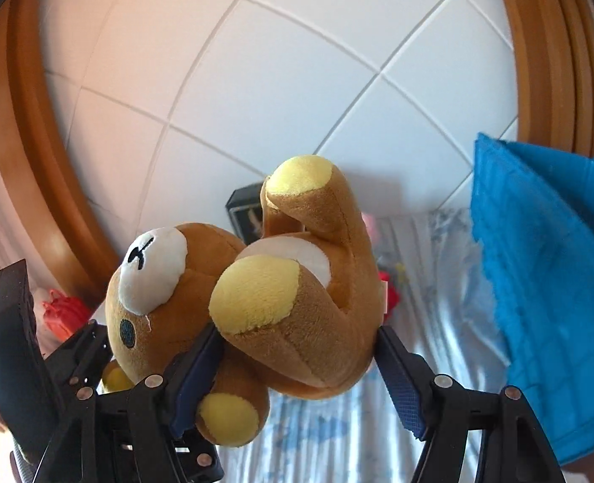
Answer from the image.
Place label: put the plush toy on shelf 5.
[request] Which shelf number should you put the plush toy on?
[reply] Shelf 5
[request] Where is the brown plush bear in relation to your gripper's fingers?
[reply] The brown plush bear is between your gripper's two fingers.
[request] Pixel (x=450, y=307) vs the point near (x=325, y=456), which is nearer the lens?
[reply] the point near (x=325, y=456)
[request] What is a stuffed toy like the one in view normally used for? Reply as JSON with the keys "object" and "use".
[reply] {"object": "stuffed toy", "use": "playing with and cuddling"}
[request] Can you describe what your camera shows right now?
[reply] A brown plush bear with yellow paw pads is held sideways in a black gripper above a shiny silvery-blue surface, with a bright blue object on the right and a pale, diamond-lined padded panel framed in wood behind.
